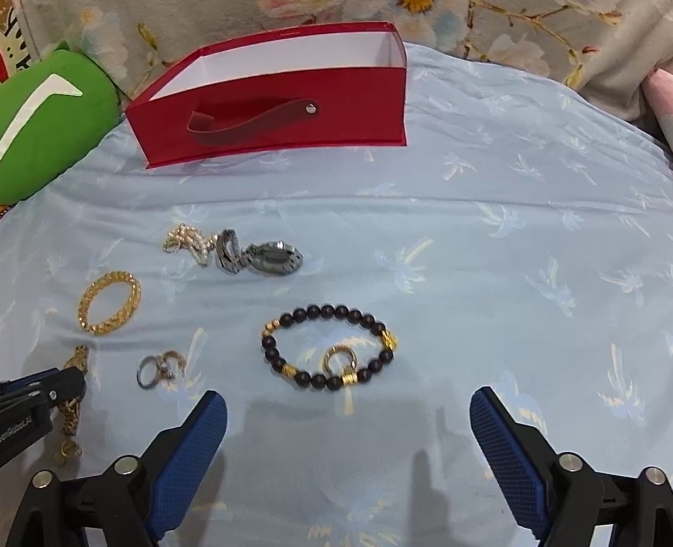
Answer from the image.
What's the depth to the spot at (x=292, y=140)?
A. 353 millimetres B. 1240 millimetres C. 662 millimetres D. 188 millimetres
A. 353 millimetres
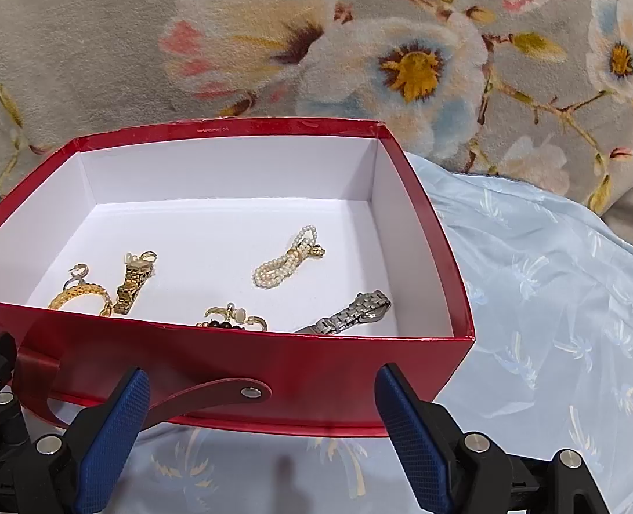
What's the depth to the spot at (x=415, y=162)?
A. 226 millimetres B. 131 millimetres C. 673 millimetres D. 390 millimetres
D. 390 millimetres
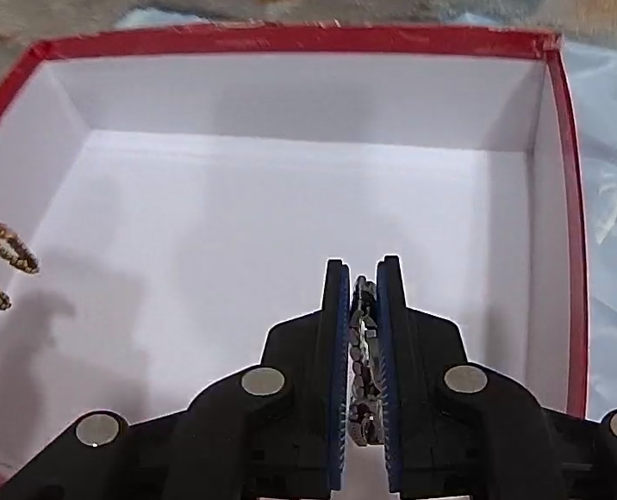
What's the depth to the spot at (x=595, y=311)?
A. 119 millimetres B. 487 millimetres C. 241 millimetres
C. 241 millimetres
